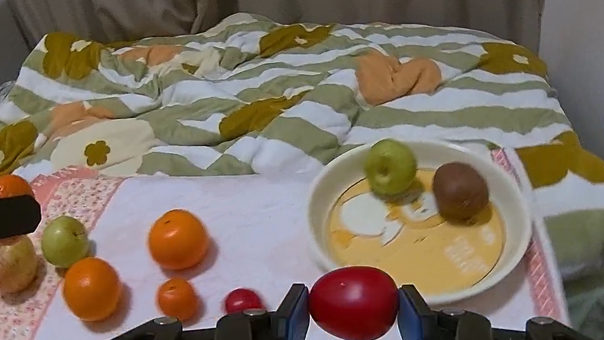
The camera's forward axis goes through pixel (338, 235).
Identify the kiwi and give its position relative to the camera as x, y, z in centimetres, using the axes x right, y down, z forward.
(9.7, -0.4, 35.2)
Relative to the camera, where is the green apple? Axes are x right, y down, z forward; units are centimetres.
(3.7, -2.8, 37.3)
